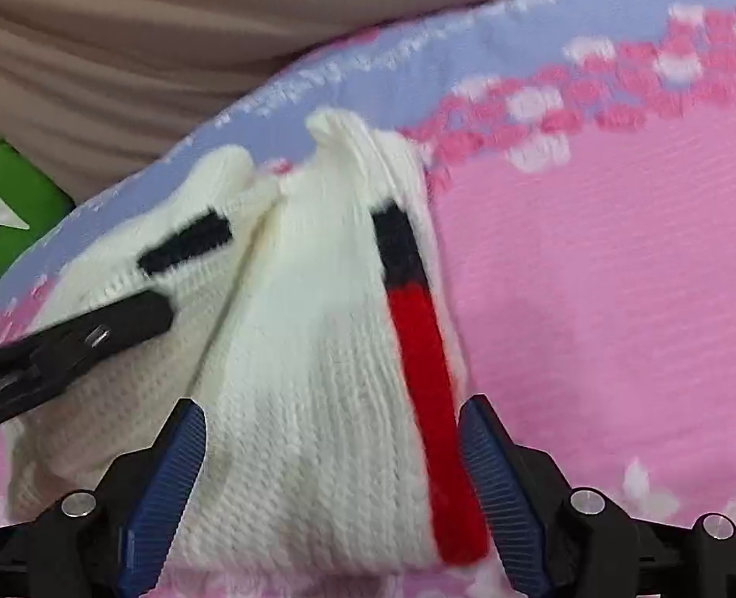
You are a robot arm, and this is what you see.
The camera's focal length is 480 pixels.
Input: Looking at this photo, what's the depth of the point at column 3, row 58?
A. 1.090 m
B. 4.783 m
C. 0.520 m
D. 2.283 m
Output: C
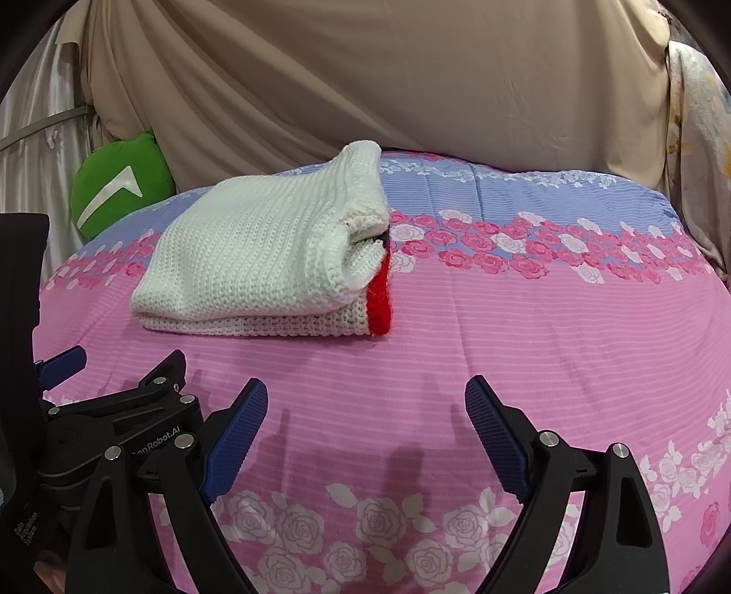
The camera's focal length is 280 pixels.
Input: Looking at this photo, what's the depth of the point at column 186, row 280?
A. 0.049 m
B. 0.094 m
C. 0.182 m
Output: C
